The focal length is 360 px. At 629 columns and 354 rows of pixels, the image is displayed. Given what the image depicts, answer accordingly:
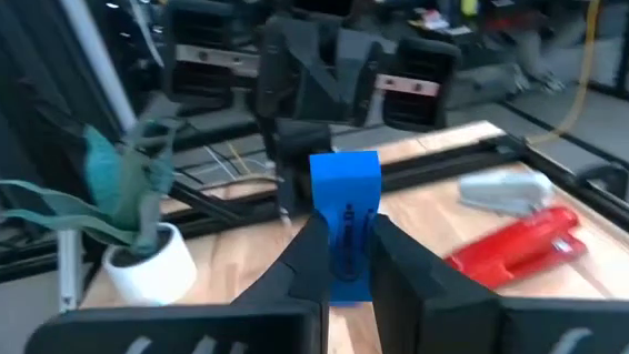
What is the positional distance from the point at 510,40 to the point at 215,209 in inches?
122.57

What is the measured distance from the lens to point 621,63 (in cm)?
270.5

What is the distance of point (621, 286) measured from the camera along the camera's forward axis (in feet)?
1.21

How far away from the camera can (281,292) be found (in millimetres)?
62

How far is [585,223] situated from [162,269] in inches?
21.31

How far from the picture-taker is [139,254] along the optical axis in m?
0.46

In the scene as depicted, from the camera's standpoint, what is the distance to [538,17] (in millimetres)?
2040

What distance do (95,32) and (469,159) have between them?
3.26m

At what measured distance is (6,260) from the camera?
0.61 metres

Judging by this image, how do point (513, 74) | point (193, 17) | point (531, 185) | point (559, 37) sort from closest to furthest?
point (193, 17), point (531, 185), point (559, 37), point (513, 74)

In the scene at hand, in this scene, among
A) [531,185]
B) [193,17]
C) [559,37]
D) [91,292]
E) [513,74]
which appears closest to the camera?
[193,17]

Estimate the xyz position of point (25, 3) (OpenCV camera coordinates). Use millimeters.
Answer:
(-1933, -1156, 2363)

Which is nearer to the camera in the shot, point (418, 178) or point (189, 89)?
point (189, 89)

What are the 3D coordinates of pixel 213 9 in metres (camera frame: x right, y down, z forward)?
(-0.057, -0.095, 0.200)

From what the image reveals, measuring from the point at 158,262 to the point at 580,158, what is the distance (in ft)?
7.74

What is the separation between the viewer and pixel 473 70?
11.338 ft

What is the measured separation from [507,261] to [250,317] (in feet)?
1.37

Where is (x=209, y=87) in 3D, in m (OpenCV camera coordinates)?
(-0.064, -0.055, 0.220)

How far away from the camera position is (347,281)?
0.359ft

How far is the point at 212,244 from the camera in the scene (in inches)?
22.41

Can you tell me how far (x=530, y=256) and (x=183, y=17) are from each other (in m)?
0.42

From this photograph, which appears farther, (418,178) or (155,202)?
(418,178)

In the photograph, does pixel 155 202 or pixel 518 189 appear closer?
pixel 155 202
